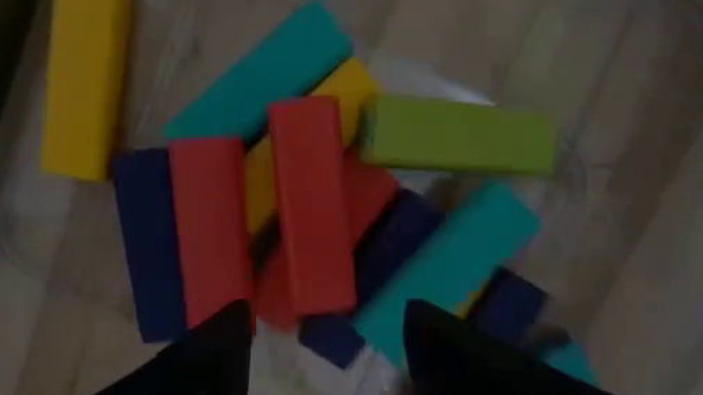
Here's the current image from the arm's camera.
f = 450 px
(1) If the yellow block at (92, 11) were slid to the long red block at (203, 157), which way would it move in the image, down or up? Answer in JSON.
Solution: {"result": "down"}
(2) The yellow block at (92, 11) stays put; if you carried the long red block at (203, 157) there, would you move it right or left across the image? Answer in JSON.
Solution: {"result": "left"}
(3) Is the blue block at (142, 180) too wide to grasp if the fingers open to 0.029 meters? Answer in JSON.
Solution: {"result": false}
